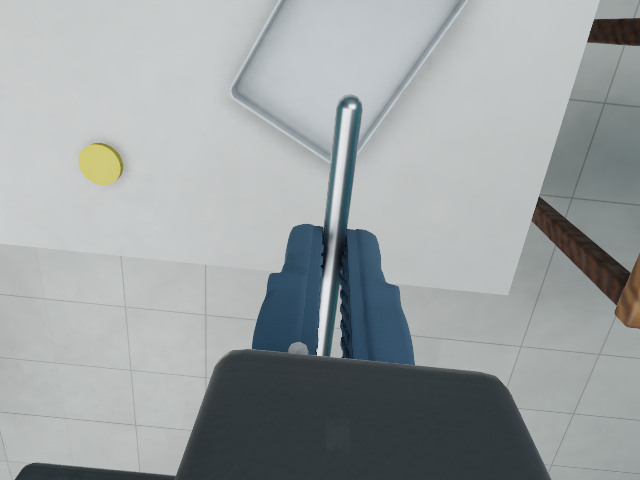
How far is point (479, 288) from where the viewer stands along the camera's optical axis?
60.2cm

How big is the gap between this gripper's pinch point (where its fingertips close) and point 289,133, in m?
0.35

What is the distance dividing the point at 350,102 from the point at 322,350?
0.293 feet

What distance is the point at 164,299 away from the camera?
1.74 metres

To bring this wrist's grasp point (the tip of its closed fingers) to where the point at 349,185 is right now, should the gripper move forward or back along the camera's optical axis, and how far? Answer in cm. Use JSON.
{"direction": "back", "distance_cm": 1.9}

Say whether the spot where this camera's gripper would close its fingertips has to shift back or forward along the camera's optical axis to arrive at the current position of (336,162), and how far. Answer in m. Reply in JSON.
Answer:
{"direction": "back", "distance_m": 0.023}

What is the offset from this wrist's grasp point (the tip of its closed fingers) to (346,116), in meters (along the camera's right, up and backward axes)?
(0.004, 0.040, 0.029)

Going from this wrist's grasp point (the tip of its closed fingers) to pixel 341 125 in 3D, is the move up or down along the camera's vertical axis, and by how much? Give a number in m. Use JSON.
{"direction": "up", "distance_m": 0.037}

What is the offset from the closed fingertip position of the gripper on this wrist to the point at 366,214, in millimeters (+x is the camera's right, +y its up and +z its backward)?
(52, 34, -395)

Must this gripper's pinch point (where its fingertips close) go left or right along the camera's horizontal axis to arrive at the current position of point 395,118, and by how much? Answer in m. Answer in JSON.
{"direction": "right", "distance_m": 0.079}

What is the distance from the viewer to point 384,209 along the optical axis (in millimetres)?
561

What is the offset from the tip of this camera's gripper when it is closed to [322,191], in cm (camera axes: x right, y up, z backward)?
(-0.1, 6.0, -38.5)

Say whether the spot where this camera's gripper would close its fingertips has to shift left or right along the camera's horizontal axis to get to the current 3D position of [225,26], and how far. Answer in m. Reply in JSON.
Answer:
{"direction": "left", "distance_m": 0.101}

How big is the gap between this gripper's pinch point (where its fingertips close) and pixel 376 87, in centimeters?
37.5

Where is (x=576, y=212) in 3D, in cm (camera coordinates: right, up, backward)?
(84.7, 9.1, -155.1)

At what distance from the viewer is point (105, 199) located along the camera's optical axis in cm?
56.6

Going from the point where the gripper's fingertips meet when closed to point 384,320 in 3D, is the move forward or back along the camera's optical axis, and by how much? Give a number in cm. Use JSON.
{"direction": "back", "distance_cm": 5.5}

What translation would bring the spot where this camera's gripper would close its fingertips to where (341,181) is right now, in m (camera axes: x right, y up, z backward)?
(0.002, 0.021, 0.021)
